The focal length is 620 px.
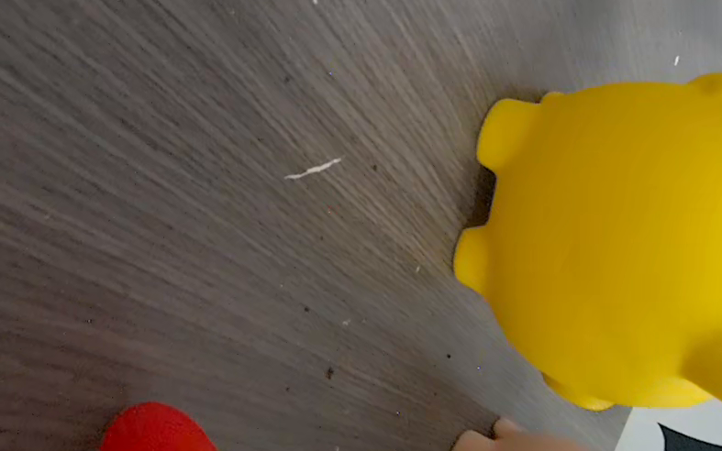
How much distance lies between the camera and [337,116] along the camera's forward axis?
0.176 metres

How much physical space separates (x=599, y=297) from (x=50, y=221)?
178 mm

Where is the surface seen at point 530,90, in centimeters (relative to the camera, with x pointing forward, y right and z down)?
(27.7, 6.8, -5.4)

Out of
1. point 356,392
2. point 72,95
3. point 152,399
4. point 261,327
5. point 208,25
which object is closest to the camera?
point 72,95

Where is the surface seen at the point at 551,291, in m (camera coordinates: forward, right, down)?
(0.236, 0.063, 0.021)

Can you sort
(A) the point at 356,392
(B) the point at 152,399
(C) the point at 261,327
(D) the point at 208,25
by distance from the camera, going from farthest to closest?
1. (A) the point at 356,392
2. (C) the point at 261,327
3. (B) the point at 152,399
4. (D) the point at 208,25

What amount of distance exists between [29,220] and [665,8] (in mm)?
397

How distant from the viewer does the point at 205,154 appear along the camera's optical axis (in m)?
0.139

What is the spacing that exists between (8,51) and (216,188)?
0.195 feet

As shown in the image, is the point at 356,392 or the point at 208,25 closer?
the point at 208,25

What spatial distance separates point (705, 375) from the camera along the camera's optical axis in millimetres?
222

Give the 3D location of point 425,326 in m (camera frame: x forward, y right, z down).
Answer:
(0.266, 0.023, 0.038)

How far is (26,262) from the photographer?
0.109 meters

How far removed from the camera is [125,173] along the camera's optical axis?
0.122 meters

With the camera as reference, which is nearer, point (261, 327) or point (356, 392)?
point (261, 327)

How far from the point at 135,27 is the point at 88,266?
0.155ft

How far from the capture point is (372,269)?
21.8 cm

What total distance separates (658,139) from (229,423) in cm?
15.9

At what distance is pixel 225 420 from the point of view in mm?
176

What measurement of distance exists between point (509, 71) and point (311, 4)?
12.4 cm

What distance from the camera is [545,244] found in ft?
0.763

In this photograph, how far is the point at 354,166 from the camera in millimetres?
190
